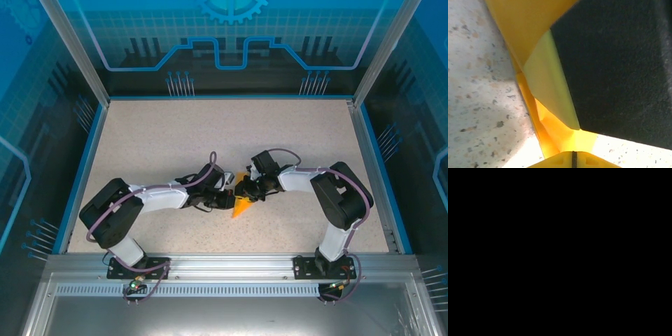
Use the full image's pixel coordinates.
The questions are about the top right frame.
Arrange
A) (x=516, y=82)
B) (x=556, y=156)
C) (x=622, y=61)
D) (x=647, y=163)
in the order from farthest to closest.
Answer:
1. (x=647, y=163)
2. (x=516, y=82)
3. (x=556, y=156)
4. (x=622, y=61)

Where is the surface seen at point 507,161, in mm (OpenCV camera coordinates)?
(-28, 42, 107)

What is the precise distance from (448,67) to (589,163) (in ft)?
0.244

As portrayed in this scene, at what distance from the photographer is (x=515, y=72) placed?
107 mm

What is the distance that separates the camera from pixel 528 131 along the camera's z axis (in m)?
0.113

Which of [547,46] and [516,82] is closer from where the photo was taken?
[547,46]

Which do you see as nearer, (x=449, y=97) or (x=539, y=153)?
(x=449, y=97)

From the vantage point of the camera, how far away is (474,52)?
97 mm

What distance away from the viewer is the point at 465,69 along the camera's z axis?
9.5cm

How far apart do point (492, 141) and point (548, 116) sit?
0.104ft

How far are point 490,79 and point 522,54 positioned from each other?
0.021 meters

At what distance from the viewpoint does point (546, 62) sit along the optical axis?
6.8 centimetres

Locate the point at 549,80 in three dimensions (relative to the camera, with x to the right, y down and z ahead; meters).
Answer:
(-0.004, -0.001, 0.072)

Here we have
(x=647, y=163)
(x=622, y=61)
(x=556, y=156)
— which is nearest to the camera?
(x=622, y=61)

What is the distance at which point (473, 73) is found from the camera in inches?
3.81

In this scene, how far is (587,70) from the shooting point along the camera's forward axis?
0.061 metres

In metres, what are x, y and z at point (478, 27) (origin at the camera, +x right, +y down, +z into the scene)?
(-0.039, -0.027, 0.097)

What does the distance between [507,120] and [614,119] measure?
0.209 ft

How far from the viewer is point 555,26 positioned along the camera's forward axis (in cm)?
6.1

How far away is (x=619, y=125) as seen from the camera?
0.062 m

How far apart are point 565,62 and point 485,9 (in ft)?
0.190

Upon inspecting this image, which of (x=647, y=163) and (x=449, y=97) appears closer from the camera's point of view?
(x=449, y=97)
